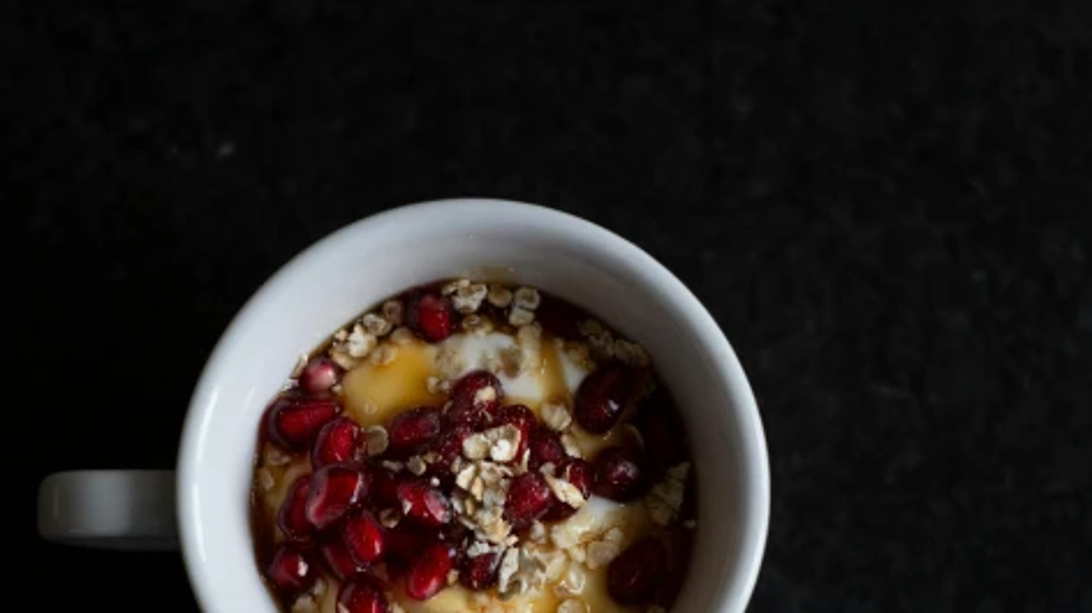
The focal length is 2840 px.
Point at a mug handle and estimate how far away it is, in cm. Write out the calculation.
Pixel: (109, 507)
Opposite edges: (38, 507), (174, 510)
Span in pixels = sqrt((174 - 38)^2 + (510 - 507)^2) = 136 px
True span: about 2.2 cm
Distance from the camera = focal length * true span / span in pixels = 2840 * 2.2 / 136 = 45.9 cm
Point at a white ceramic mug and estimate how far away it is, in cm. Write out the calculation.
Pixel: (269, 364)
Opposite edges: (40, 510), (762, 468)
Span in pixels = sqrt((762 - 40)^2 + (510 - 468)^2) = 723 px
True span: about 11.9 cm
Distance from the camera = focal length * true span / span in pixels = 2840 * 11.9 / 723 = 46.7 cm
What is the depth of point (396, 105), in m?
0.529
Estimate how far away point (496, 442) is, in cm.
47.0
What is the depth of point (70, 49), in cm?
53.3
